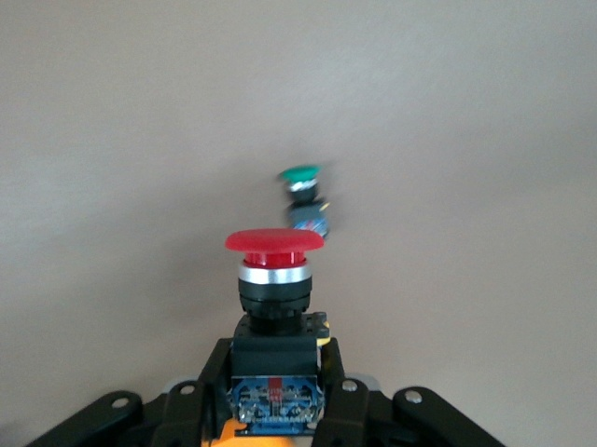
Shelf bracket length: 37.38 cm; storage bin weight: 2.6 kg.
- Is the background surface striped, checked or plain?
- Plain, with no pattern
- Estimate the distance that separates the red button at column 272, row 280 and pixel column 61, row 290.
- 15.1 inches
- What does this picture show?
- A black gripper is at the bottom of the view near a red mushroom-shaped push button, with a smaller-looking green one farther away on a plain pale surface.
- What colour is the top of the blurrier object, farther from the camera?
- It is green.
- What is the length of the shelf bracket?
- The shelf bracket is 37.38 cm long.
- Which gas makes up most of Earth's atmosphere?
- Nitrogen
